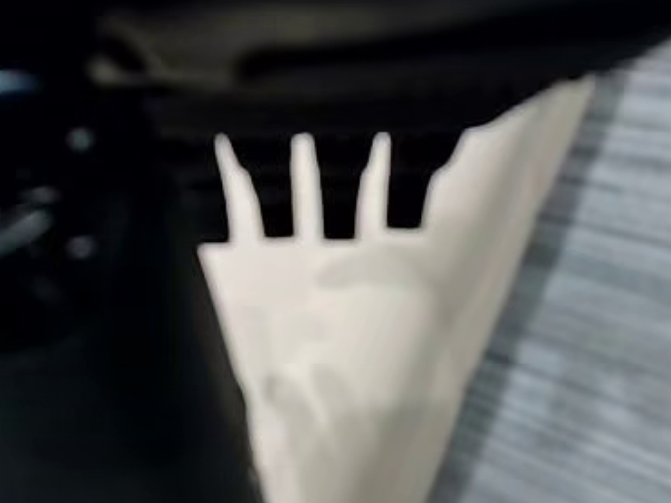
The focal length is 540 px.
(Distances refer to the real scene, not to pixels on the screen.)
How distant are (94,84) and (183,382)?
40 millimetres

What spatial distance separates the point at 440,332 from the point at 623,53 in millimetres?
291

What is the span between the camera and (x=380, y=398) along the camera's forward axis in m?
0.30

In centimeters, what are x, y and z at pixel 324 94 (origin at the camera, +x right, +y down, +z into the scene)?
(-0.1, -1.9, 6.7)

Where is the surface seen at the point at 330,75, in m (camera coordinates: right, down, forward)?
(-0.001, -0.021, 0.064)

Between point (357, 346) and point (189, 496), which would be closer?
point (189, 496)

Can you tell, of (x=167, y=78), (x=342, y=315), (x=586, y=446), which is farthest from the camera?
(x=586, y=446)

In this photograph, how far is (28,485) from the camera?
0.07 m

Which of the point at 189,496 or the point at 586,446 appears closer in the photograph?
the point at 189,496

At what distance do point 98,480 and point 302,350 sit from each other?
0.21 metres

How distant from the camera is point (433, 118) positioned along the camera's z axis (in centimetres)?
7.7

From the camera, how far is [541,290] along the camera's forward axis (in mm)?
673

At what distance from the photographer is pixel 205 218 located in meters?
0.11

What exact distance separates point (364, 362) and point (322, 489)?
0.07 metres

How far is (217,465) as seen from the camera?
0.09 meters

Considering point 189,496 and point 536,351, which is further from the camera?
point 536,351

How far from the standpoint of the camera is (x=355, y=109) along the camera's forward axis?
7.1cm

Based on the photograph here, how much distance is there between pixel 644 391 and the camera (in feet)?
1.96

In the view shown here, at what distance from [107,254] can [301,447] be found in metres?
0.23

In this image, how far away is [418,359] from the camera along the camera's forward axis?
0.33 metres

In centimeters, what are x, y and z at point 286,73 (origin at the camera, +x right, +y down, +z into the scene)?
(-0.6, -2.1, 6.3)

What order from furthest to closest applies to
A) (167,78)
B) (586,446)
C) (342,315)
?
(586,446)
(342,315)
(167,78)

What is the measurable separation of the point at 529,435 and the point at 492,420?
0.04 m
